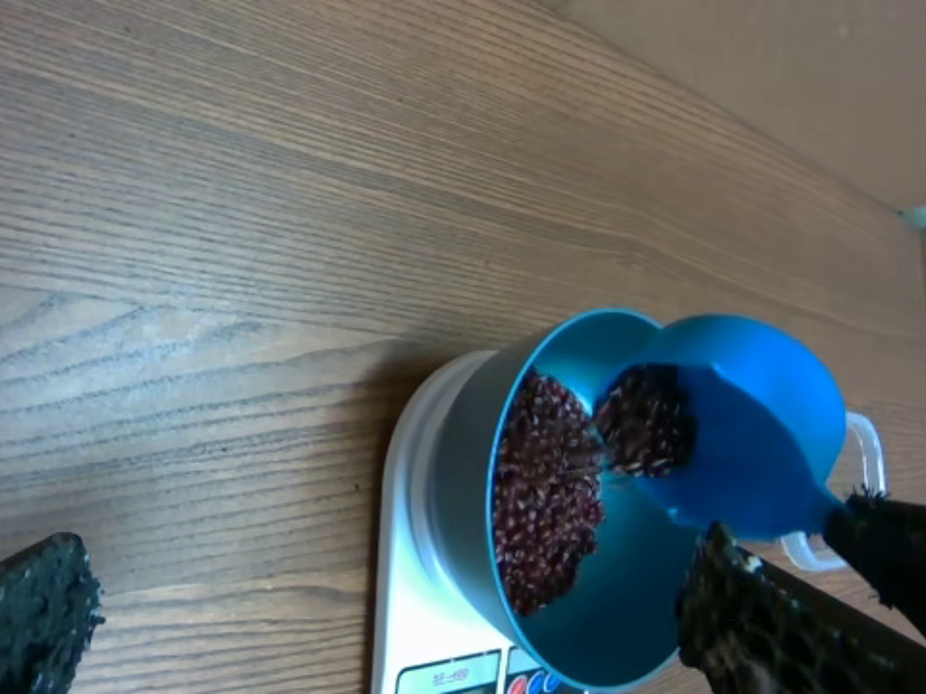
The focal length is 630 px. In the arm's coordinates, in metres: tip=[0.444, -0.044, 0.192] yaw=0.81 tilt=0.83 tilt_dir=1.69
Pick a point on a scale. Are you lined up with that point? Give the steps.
Scale: at (444, 654)
Where the gripper would land, going straight down: (123, 486)
Error right in the picture ≈ 0.154 m
Error up in the picture ≈ -0.087 m
Picture right, in the arm's axes = (cos(yaw), sin(yaw)) = (cos(0.81), sin(0.81)) = (0.689, 0.724)
Picture up, in the arm's axes = (-sin(yaw), cos(yaw)) = (-0.724, 0.689)
Move = error right × picture right + error up × picture up = 0.154 × (0.689, 0.724) + (-0.087) × (-0.724, 0.689) = (0.169, 0.052) m
Goal = tip + move = (0.444, -0.044) + (0.169, 0.052) = (0.613, 0.008) m
Length of the move = √(0.169² + 0.052²) = 0.177 m
Lined up (within 0.02 m)? 0.177 ≥ 0.02, so no
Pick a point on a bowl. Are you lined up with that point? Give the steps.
Bowl: at (599, 635)
Where the gripper would land, going straight down: (123, 486)
Error right in the picture ≈ 0.210 m
Error up in the picture ≈ -0.074 m
Picture right, in the arm's axes = (cos(yaw), sin(yaw)) = (cos(0.81), sin(0.81)) = (0.689, 0.724)
Picture up, in the arm's axes = (-sin(yaw), cos(yaw)) = (-0.724, 0.689)
Move = error right × picture right + error up × picture up = 0.210 × (0.689, 0.724) + (-0.074) × (-0.724, 0.689) = (0.198, 0.101) m
Goal = tip + move = (0.444, -0.044) + (0.198, 0.101) = (0.642, 0.057) m
Length of the move = √(0.198² + 0.101²) = 0.222 m
Lined up (within 0.02 m)? 0.222 ≥ 0.02, so no
